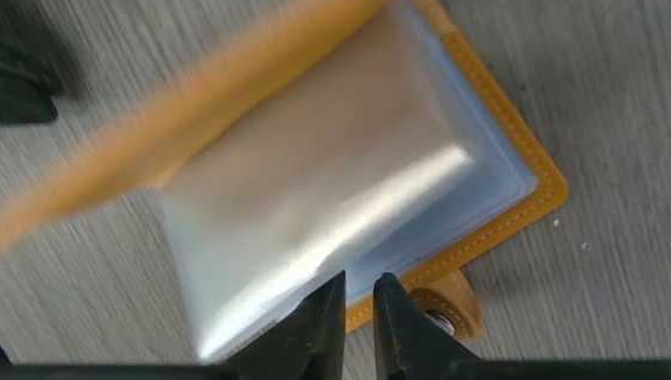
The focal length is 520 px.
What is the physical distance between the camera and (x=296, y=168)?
146mm

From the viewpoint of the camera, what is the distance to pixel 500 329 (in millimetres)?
168

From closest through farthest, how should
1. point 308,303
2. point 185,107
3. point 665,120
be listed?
point 308,303 < point 665,120 < point 185,107

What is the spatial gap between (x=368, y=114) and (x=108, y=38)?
0.090m

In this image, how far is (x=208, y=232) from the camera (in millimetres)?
155

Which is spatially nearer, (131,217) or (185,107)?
(185,107)

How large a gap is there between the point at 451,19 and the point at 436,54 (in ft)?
0.043

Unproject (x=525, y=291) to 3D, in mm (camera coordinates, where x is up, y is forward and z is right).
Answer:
(-33, 162, 62)

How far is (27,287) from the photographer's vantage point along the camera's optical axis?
0.679 ft

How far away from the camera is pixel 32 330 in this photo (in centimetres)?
21.3

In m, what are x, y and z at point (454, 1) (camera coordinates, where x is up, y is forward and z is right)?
(0.052, 0.142, 0.033)

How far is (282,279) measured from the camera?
6.06 inches

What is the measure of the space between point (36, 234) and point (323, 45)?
13.4 centimetres

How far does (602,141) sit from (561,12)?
38 mm

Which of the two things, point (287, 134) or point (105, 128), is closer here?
point (287, 134)

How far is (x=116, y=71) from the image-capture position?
0.170m

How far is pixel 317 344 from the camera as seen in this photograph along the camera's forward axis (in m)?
0.090

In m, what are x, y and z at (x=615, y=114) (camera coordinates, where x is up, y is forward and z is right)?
(0.021, 0.141, 0.079)

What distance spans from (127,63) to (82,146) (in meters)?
0.035

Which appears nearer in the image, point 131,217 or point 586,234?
point 586,234

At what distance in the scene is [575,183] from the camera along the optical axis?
5.87 inches

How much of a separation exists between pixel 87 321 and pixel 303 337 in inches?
5.84

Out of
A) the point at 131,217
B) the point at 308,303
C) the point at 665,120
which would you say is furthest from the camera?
the point at 131,217
